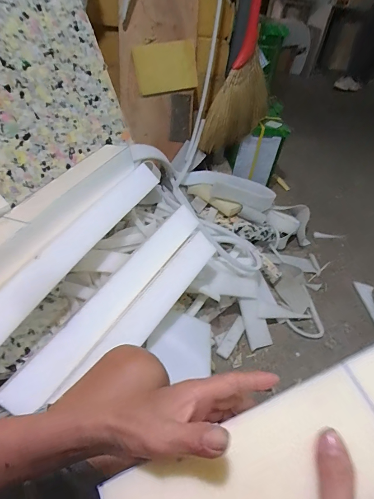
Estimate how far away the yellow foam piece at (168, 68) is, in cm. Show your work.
Endpoints: (134, 71), (196, 62)
Actual size ~ 20.8 cm
Apparent size = sqrt((196 - 134)**2 + (71 - 62)**2) = 63 px
Focal length ~ 330 px
Depth = focal length * actual size / apparent size = 330 * 20.8 / 63 = 109.0 cm
